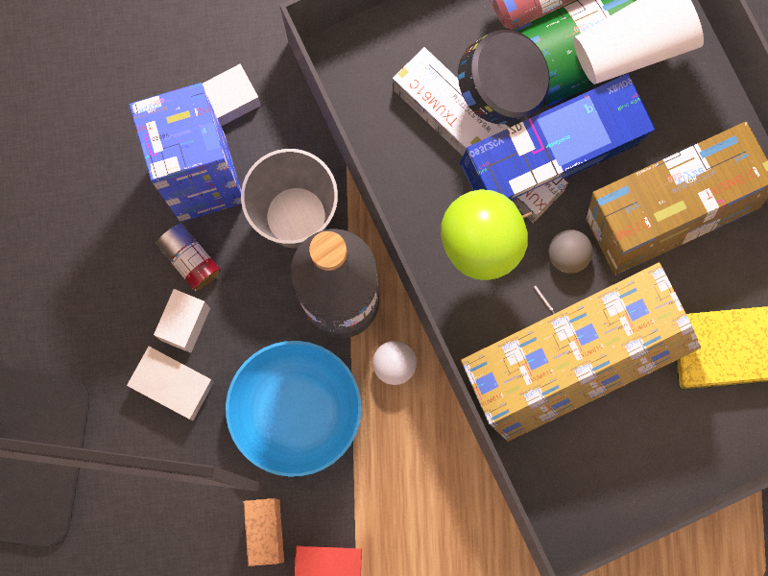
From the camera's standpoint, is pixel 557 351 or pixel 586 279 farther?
pixel 586 279

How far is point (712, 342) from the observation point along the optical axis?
1608 millimetres

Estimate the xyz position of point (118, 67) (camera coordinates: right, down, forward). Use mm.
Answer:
(-270, -224, 1689)

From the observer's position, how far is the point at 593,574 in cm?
160.8

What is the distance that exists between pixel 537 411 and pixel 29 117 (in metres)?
0.593

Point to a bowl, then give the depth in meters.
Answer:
[293, 408], 1.632 meters

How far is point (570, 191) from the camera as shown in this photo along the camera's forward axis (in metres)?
1.661

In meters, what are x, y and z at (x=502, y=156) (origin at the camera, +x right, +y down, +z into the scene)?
(0.112, -0.125, 1.566)

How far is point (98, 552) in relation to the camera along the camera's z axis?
1.617 m

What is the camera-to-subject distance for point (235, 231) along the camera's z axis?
5.454 ft

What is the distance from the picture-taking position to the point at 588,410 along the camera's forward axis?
1.629 m

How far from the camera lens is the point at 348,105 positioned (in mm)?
1676

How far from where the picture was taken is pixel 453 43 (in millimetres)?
1685

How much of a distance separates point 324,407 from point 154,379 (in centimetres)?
16.8

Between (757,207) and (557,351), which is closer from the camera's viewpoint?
(557,351)

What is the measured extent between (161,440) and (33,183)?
29.1 centimetres

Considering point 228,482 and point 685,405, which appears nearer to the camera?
point 228,482

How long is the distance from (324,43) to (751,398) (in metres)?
0.555
